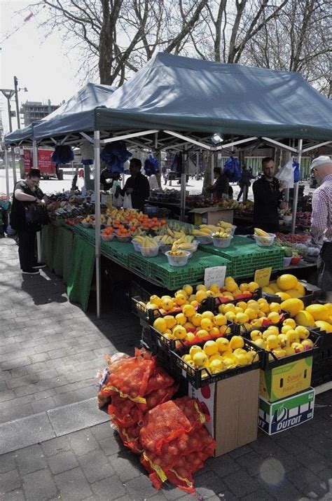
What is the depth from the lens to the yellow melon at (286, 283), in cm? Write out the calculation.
Edge pixels: (276, 282), (298, 282)
True size across the view ≈ 24.0 cm
Apparent size = 298 − 276 = 22 px
Focal length ≈ 400 px
Depth = focal length × true size / apparent size = 400 × 24.0 / 22 = 436.4 cm
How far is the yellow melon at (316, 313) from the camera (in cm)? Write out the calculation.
Edge pixels: (305, 310), (328, 310)
True size across the view ≈ 22.0 cm
Apparent size = 328 − 305 = 23 px
Depth = focal length × true size / apparent size = 400 × 22.0 / 23 = 382.6 cm
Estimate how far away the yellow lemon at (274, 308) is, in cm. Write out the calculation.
Edge pixels: (268, 307), (280, 307)
True size across the view ≈ 11.0 cm
Apparent size = 280 − 268 = 12 px
Depth = focal length × true size / apparent size = 400 × 11.0 / 12 = 366.7 cm
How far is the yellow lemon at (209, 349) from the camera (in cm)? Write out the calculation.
Edge pixels: (210, 340), (210, 356)
True size across the view ≈ 12.0 cm
Apparent size = 356 − 340 = 16 px
Depth = focal length × true size / apparent size = 400 × 12.0 / 16 = 300.0 cm
